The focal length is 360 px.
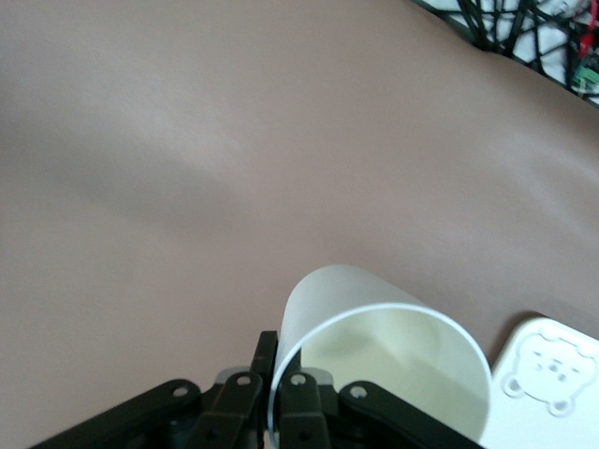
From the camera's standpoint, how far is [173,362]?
1.324 ft

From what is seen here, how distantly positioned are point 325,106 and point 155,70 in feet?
0.579

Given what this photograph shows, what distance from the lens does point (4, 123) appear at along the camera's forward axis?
14.48 inches

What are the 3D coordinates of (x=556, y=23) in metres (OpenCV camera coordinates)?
(0.263, -0.212, 0.373)

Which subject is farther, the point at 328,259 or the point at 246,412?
the point at 328,259

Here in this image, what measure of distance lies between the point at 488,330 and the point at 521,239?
0.359 feet

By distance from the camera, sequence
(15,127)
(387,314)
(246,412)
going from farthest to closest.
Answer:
(15,127) > (387,314) > (246,412)

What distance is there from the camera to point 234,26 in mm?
364

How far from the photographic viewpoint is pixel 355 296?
0.445 ft

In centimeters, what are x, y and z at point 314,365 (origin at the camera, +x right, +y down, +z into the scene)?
(0.7, 7.8, 20.6)

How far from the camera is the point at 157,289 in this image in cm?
39.3

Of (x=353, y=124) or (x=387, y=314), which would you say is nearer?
(x=387, y=314)

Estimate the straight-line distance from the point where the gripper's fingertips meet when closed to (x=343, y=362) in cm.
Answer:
5.4

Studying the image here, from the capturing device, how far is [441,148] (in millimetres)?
385

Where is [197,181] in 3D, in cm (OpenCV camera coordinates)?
(-11.0, -4.9, 38.1)

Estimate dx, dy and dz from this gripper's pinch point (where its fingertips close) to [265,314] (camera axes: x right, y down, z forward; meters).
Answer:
(-0.031, 0.033, 0.236)

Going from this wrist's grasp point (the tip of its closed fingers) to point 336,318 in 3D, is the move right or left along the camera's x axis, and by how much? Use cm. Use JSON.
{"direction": "right", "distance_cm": 2.1}

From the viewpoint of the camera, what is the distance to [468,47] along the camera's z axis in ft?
1.227

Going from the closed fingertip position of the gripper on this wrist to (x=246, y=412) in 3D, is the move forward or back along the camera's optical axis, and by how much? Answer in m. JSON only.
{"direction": "back", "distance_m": 0.067}

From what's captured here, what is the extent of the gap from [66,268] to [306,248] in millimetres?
259

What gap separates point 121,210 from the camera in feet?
1.253

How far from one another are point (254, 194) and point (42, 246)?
23.3 centimetres

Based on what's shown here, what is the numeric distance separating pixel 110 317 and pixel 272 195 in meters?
0.223

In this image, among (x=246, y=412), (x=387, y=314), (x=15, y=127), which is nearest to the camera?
(x=246, y=412)

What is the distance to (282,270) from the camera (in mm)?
396

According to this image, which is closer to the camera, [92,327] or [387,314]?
[387,314]

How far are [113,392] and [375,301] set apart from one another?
402 mm
